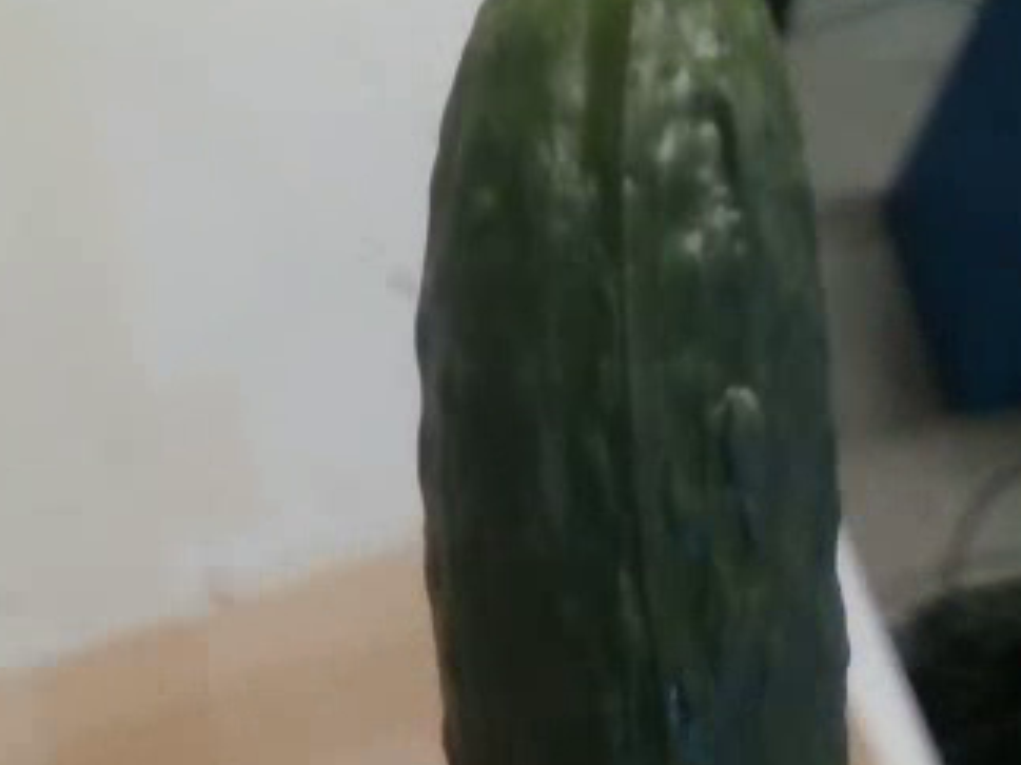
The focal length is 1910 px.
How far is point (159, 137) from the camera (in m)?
0.52
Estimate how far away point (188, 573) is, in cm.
47.8
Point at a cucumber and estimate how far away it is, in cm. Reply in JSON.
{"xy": [630, 447], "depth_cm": 14.0}
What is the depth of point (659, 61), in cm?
14.0
